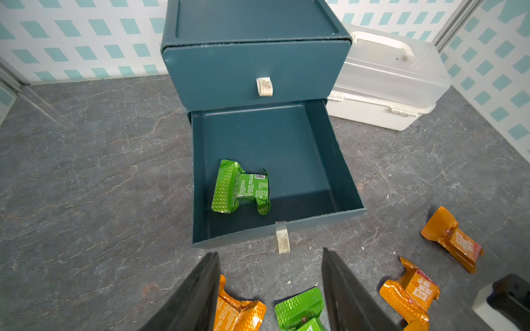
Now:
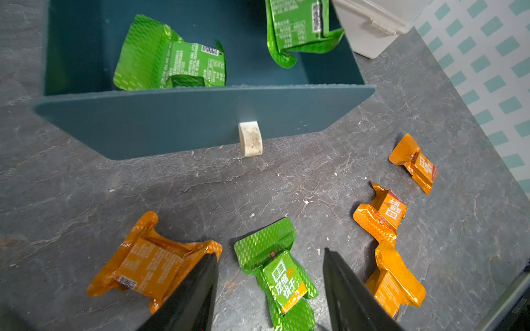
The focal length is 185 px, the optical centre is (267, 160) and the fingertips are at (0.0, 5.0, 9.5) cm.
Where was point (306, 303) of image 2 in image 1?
out of view
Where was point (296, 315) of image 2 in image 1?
out of view
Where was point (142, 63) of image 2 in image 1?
[224, 193]
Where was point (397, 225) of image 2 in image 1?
[427, 307]
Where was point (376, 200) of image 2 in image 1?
[405, 278]
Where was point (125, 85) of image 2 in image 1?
[216, 208]
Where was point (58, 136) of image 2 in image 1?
[174, 219]
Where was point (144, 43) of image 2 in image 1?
[225, 180]
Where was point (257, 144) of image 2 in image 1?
[286, 247]
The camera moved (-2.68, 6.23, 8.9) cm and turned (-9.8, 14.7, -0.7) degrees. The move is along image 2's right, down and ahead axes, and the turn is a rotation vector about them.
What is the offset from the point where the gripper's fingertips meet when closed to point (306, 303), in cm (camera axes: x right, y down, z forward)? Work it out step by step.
Match in image 1: out of view, so can't triangulate
Depth ≈ 18.8 cm
Right of the camera ≈ 3.9 cm
Down from the camera ≈ 13.7 cm
From the fingertips = (right, down, depth) − fingertips = (3.9, 13.7, 18.8) − (0.0, 5.0, 9.5) = (3.9, 8.7, 9.3) cm
Between the fingers? no
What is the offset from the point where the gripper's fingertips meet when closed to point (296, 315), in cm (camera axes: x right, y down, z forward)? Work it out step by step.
Match in image 1: out of view, so can't triangulate
Depth ≈ 18.0 cm
Right of the camera ≈ 2.8 cm
Down from the camera ≈ 14.2 cm
From the fingertips = (right, down, depth) − fingertips = (2.8, 14.2, 18.0) − (0.0, 5.0, 9.5) = (2.8, 9.2, 8.5) cm
Between the fingers? no
